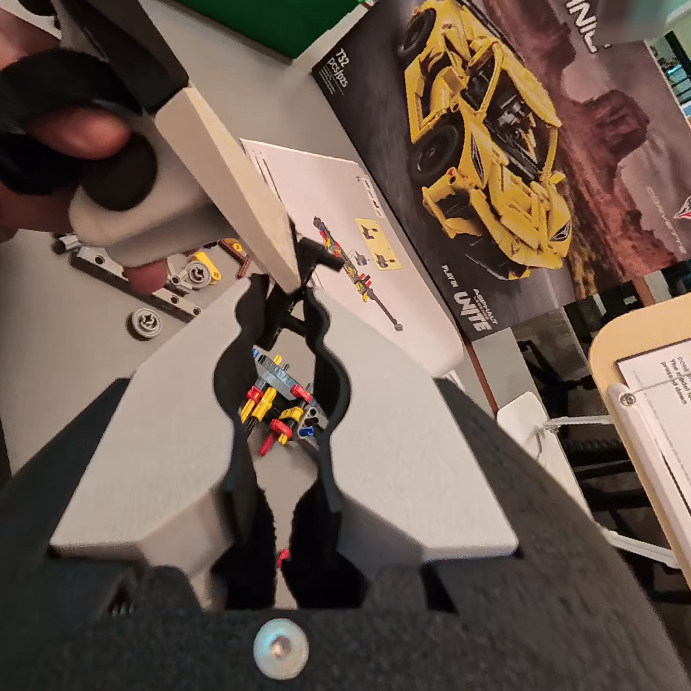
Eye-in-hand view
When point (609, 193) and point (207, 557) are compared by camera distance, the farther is point (609, 193).
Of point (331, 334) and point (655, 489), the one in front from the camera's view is point (331, 334).
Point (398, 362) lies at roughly 10.3 centimeters from the camera.
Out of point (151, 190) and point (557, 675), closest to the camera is point (557, 675).
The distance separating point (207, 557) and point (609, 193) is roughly 51.3 centimeters.
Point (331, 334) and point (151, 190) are 7.8 centimeters apart.
